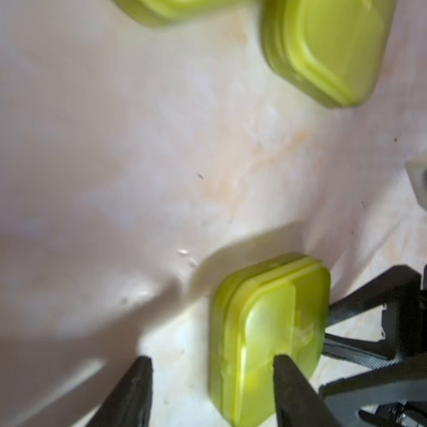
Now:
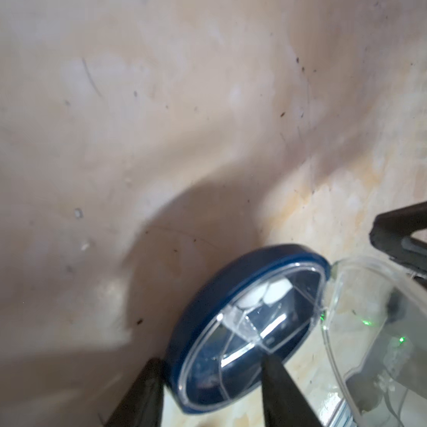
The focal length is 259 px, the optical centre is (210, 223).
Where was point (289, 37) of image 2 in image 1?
[359, 196]
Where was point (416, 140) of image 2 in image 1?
[423, 227]
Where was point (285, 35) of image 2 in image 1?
[358, 196]
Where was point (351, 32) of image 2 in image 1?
[388, 179]
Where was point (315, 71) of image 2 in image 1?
[369, 208]
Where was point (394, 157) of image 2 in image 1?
[408, 242]
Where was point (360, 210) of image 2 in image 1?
hidden
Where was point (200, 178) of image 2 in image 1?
hidden
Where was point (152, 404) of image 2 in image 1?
on the gripper
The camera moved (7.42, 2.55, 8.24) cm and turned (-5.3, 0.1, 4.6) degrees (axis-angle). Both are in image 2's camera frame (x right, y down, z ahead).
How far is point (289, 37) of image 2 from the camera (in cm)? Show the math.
Same point in image 1: (359, 196)
Lens distortion: small, but non-square pixels can throw off triangulation
Depth by eye ≈ 10.4 cm
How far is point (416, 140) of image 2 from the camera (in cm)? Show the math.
Same point in image 1: (423, 227)
Lens distortion: small, but non-square pixels can throw off triangulation
Depth by eye ≈ 24.4 cm
